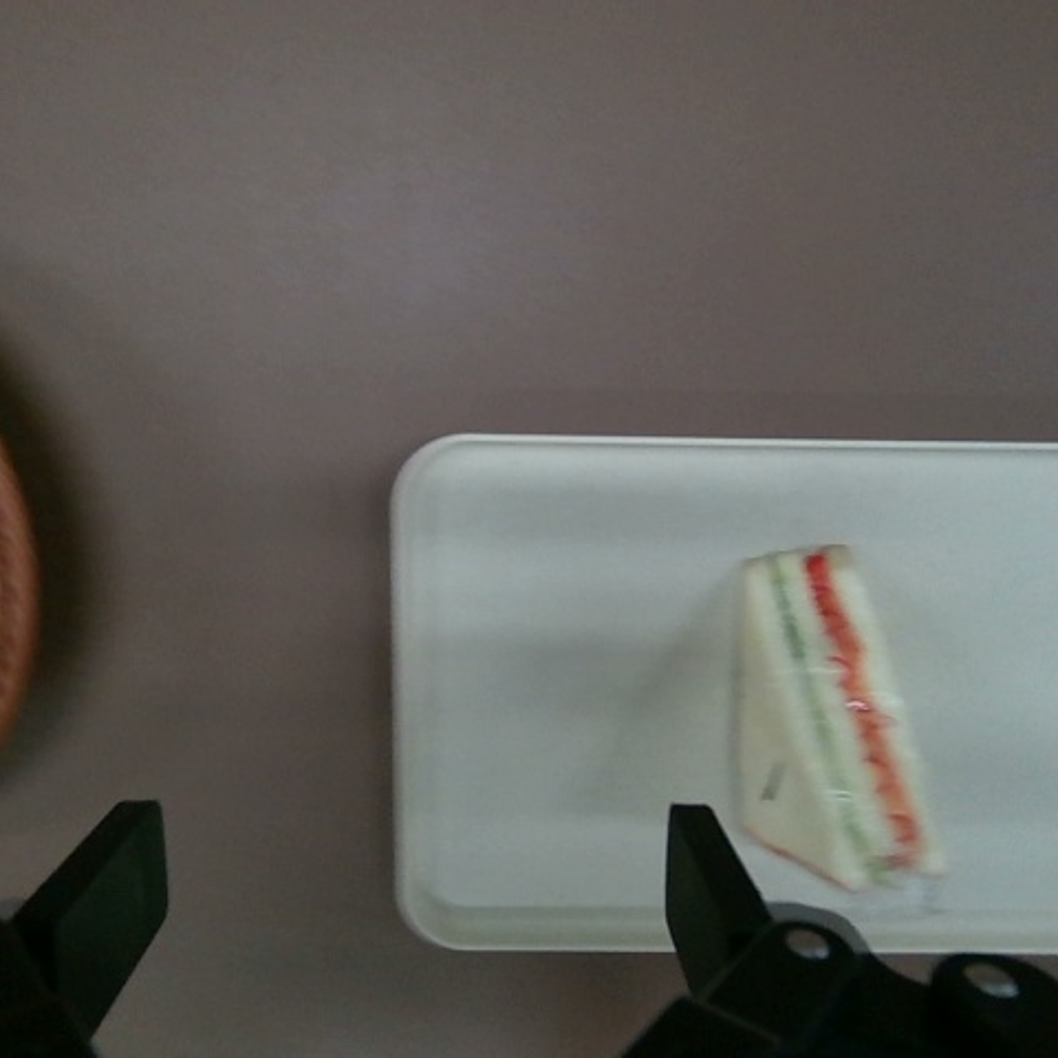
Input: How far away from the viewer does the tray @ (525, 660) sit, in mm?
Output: 414
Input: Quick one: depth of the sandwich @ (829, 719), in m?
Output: 0.350
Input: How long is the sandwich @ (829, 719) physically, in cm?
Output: 14.8
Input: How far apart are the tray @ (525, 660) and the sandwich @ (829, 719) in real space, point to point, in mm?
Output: 139
